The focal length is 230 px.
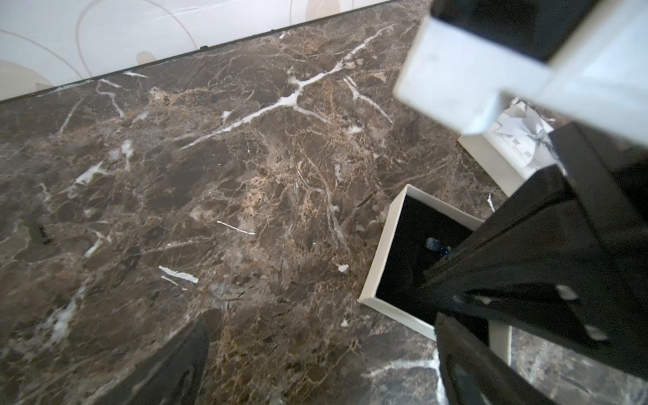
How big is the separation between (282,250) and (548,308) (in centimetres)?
13.9

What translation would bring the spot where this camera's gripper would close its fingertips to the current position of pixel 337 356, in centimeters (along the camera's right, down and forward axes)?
(0.9, 3.4, 3.6)

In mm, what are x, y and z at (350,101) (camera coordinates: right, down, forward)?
(28, -90, 222)

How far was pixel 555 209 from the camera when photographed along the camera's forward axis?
0.258ft

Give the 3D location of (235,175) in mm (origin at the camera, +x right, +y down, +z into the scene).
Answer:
(-66, -18, 175)

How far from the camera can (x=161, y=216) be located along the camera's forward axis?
0.15 meters

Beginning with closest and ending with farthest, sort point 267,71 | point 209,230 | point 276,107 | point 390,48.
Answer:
1. point 209,230
2. point 276,107
3. point 267,71
4. point 390,48

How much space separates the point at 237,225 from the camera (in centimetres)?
15.8

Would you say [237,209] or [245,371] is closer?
[245,371]

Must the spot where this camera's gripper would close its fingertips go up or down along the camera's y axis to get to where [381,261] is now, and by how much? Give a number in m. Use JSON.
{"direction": "up", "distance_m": 0.018}

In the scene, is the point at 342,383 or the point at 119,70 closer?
the point at 342,383

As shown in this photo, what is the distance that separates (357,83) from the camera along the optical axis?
23.4cm

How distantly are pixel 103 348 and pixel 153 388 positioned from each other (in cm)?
9.3

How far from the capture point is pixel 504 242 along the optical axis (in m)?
0.09

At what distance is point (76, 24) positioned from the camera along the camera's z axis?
0.20 meters

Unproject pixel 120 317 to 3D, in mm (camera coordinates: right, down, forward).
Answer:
(-114, 62, 129)

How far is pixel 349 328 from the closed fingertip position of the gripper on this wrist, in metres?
0.05

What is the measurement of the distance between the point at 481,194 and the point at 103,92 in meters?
0.33

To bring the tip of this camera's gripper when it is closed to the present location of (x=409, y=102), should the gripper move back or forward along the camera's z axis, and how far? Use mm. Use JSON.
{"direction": "back", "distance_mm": 26}

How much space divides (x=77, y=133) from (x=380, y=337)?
0.855 ft

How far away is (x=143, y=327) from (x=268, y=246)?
79mm

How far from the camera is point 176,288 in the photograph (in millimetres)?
138

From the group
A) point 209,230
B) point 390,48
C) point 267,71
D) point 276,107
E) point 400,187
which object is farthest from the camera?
point 390,48

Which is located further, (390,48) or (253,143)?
(390,48)

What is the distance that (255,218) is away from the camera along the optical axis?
0.530 feet

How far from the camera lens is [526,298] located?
10.9 centimetres

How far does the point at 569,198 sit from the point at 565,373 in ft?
0.44
